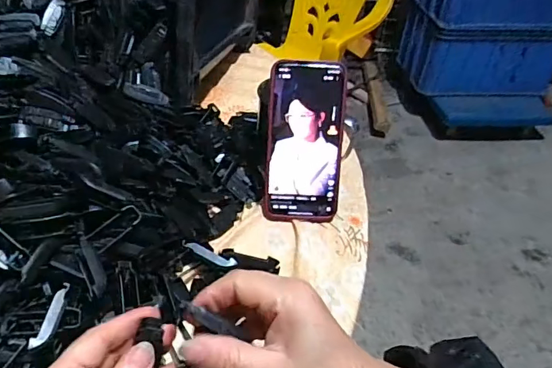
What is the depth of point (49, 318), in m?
0.328
